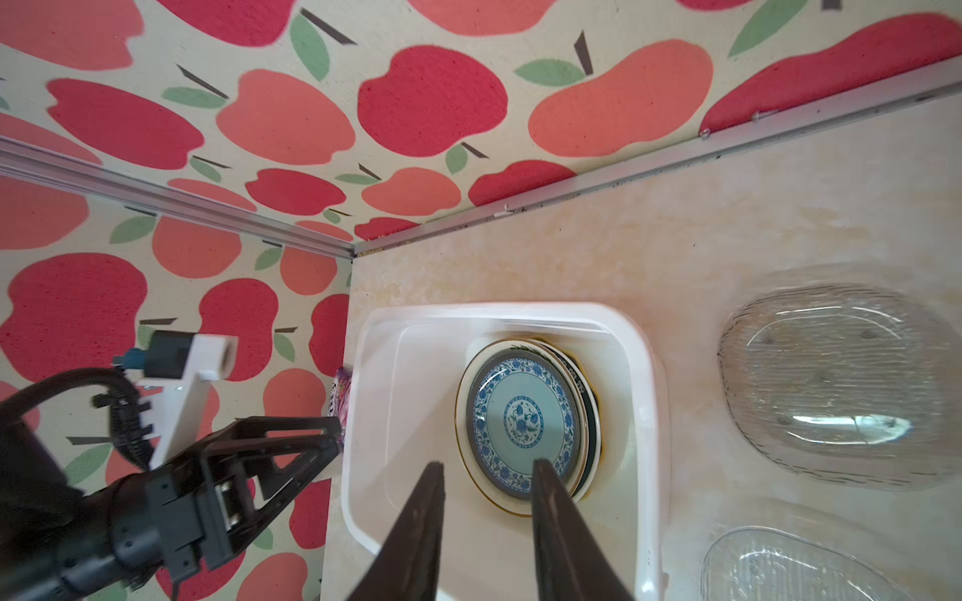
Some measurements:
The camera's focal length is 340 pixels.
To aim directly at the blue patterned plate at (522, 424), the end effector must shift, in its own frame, down.
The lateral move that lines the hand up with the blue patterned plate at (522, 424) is 4.5 cm to the right.
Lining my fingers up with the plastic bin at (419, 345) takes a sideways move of 8.8 cm to the left.
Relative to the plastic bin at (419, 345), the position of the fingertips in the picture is lower.
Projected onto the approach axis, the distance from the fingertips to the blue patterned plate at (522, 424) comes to 22.5 cm.
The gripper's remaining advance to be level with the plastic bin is 31.4 cm.
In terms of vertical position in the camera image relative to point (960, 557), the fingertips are further up.
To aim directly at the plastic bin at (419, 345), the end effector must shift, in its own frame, down.
